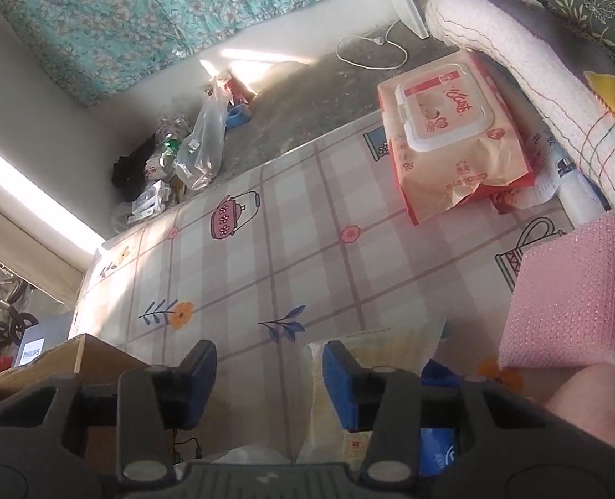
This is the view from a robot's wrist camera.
The 3D distance between the point at (462,207) and the point at (463,194) comes to 3.6 centimeters.
In this image, the depth of the point at (129,71) is roughly 159.6 centimeters.
The camera depth at the point at (608,195) is 23.1 centimeters.
Out of the point at (302,204) and the point at (463,194), closest to the camera is the point at (463,194).
The camera sees the point at (462,207) at a depth of 35.0 centimeters.
The point at (302,204) and the point at (415,313) are 19.8 centimeters apart.
